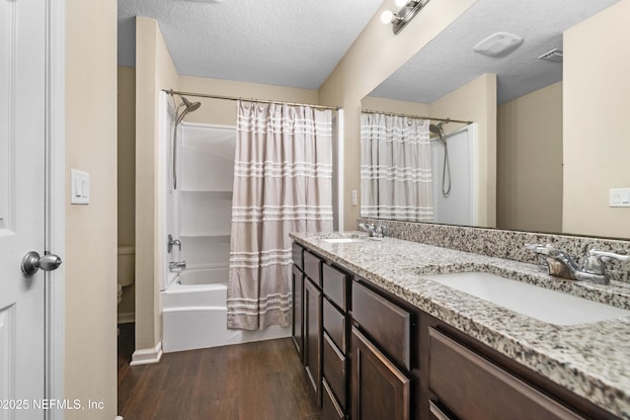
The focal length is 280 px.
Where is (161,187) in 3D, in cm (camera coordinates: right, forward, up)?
(-119, 215, 17)

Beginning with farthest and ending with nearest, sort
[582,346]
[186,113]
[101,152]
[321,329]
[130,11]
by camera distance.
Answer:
1. [186,113]
2. [130,11]
3. [321,329]
4. [101,152]
5. [582,346]

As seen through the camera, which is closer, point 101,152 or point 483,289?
point 483,289

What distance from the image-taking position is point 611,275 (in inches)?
29.2

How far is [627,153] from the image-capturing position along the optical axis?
2.42 feet

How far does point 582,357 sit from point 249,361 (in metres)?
2.00

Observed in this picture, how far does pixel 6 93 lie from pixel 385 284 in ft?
3.52

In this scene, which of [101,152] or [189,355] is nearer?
[101,152]

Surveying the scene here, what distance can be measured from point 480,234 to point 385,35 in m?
1.53

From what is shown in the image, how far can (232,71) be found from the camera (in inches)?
112

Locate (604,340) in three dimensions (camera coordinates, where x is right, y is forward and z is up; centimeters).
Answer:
(44, 42, -20)

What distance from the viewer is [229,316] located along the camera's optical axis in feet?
7.26

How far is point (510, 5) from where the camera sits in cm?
107

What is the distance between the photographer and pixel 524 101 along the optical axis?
1.04 meters

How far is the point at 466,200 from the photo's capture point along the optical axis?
1.35 m

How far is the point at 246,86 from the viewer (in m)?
3.09

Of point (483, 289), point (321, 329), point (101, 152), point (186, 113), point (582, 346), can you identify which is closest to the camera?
point (582, 346)

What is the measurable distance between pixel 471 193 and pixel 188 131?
2765mm

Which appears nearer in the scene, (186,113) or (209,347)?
(209,347)

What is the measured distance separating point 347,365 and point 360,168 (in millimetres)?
1578

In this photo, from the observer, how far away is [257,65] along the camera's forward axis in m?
2.71

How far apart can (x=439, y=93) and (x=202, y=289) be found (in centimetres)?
211

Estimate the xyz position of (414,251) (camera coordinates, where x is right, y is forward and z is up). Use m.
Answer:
(0.46, 1.27, -0.19)
